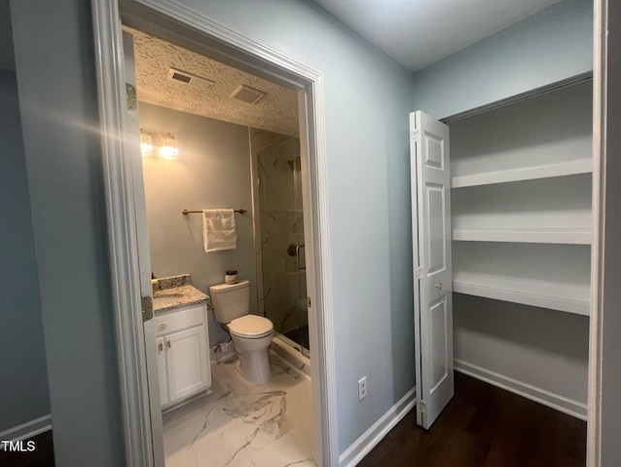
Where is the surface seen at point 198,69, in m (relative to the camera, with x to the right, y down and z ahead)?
(-0.71, -1.03, 1.55)

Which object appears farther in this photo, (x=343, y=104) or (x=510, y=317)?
(x=510, y=317)

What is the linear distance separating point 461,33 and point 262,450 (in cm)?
274

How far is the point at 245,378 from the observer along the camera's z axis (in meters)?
2.20

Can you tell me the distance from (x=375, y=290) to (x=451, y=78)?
58.9 inches

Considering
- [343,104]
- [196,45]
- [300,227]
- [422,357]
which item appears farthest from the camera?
[300,227]

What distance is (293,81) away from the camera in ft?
3.83

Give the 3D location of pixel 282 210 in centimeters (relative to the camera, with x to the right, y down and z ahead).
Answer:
(-31, -27, 279)

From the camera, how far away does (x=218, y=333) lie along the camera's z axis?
8.38ft

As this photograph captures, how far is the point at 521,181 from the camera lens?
181 cm

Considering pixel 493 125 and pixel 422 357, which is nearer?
pixel 422 357

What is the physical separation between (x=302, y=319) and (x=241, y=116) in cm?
212

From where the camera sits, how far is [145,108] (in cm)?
211

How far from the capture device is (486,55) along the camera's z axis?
1.50 m

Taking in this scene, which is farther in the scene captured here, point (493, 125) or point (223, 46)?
point (493, 125)

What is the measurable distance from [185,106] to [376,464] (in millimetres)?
2920

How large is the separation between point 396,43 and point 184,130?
1896 millimetres

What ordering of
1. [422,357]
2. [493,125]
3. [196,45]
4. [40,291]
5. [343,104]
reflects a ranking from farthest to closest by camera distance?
[493,125]
[422,357]
[343,104]
[196,45]
[40,291]

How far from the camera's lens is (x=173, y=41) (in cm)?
89

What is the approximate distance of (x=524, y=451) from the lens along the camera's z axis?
4.70 feet

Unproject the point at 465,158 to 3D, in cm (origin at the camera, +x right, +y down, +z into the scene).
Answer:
(129, -63, 205)

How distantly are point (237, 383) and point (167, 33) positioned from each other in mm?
2389

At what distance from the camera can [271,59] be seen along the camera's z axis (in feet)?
3.44
